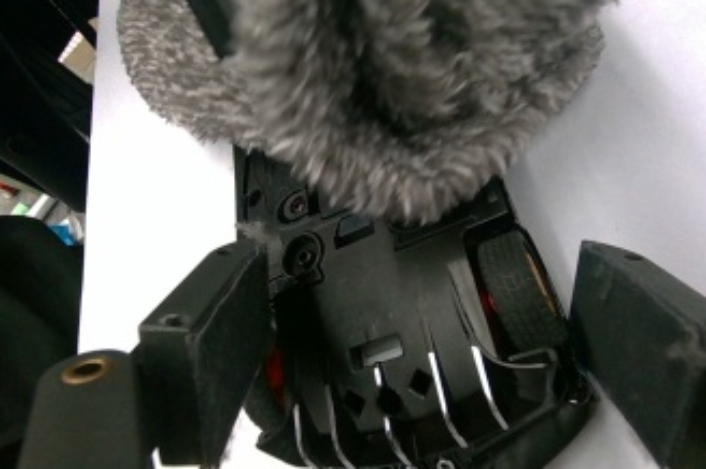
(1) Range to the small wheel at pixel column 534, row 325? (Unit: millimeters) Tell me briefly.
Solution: Estimated at 83 mm.
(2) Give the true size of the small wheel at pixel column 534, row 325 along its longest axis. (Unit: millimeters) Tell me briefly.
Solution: Probably 21 mm.
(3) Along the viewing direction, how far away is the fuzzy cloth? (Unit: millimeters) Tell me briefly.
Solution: 72 mm, roughly.
